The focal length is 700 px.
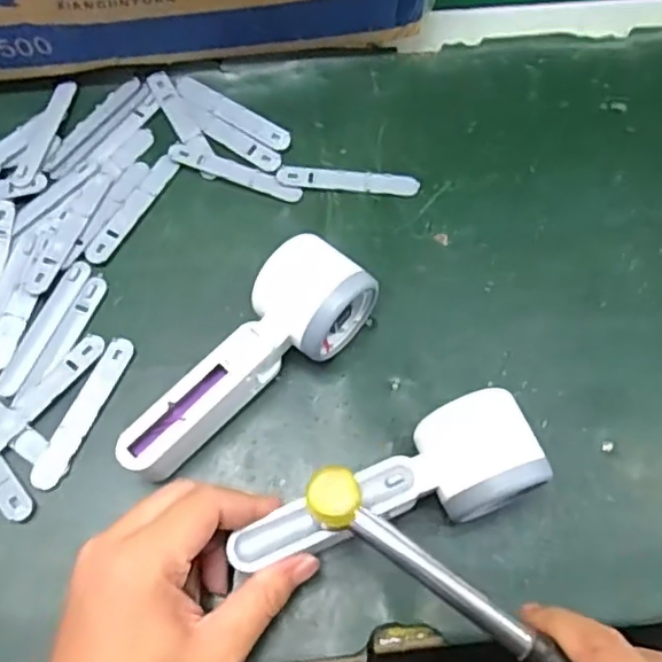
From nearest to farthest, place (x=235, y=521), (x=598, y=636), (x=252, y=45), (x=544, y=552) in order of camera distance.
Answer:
1. (x=598, y=636)
2. (x=235, y=521)
3. (x=544, y=552)
4. (x=252, y=45)

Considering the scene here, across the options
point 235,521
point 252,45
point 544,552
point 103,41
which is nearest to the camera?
point 235,521

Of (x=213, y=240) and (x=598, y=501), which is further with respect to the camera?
(x=213, y=240)

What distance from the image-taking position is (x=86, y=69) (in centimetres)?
48.4

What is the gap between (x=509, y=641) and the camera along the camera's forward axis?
296mm

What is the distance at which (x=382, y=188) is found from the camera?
1.552ft

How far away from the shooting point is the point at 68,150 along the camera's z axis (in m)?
0.473

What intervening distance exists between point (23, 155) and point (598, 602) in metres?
0.446

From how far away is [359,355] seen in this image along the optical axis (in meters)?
0.428

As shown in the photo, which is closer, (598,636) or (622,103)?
(598,636)

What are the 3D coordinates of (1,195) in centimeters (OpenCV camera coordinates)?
(-21.7, -8.9, 45.6)

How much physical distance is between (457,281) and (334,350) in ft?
0.314

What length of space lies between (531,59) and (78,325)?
0.373 m

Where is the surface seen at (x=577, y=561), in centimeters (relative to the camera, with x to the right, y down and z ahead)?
(13.4, 12.5, 38.3)

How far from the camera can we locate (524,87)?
19.89 inches

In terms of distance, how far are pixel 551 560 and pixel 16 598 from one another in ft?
0.940

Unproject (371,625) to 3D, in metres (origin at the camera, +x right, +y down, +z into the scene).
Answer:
(0.021, 0.155, 0.369)

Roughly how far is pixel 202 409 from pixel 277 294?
0.256 ft

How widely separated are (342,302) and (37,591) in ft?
0.733

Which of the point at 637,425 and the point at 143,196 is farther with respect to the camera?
the point at 143,196

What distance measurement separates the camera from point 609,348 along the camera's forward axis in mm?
434

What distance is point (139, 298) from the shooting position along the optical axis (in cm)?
44.0

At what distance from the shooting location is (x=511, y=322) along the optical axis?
441mm
